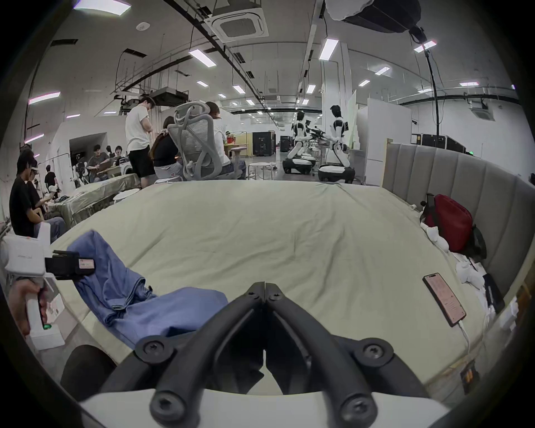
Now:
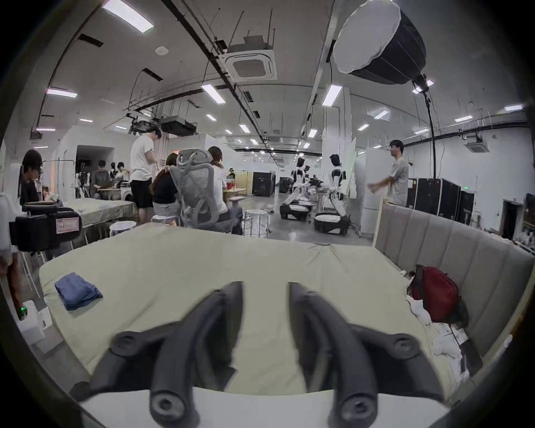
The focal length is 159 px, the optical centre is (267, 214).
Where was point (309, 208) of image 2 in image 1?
[313, 163]
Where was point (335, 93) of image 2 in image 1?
[331, 47]
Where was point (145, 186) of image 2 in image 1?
[144, 154]
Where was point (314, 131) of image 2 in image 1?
[312, 87]
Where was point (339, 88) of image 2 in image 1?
[336, 42]
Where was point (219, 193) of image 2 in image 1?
[220, 146]
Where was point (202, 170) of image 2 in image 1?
[200, 122]
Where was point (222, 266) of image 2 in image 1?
[230, 202]
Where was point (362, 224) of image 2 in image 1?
[367, 175]
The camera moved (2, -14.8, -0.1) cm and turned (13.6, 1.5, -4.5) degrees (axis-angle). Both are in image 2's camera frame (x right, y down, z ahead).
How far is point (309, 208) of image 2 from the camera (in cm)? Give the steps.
In image 1: (313, 163)
Lens distortion: small
Without the rotation = (313, 163) rotated by (-13.6, -1.5, 4.5) degrees = (309, 206)
Parallax in y = 206 − 208 = -2 px, too small to triangulate
Estimated depth ≈ 405.4 cm
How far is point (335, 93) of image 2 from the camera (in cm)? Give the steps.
In image 1: (331, 47)
Lens distortion: too large to triangulate
Estimated depth ≈ 301.3 cm
